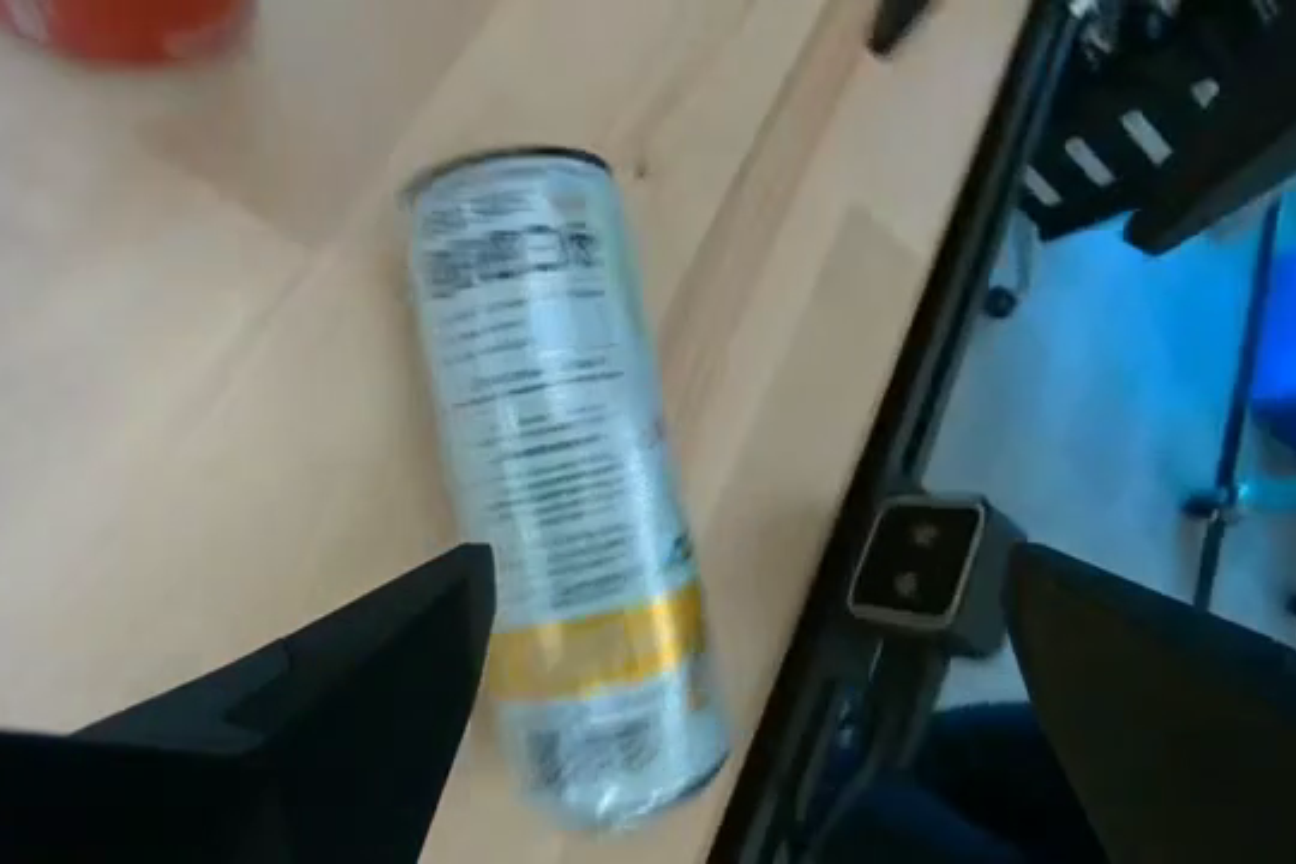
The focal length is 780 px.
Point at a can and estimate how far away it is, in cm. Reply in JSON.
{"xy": [526, 284], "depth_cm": 17.8}
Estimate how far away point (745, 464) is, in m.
0.265
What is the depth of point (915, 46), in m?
0.330
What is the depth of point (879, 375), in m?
0.301
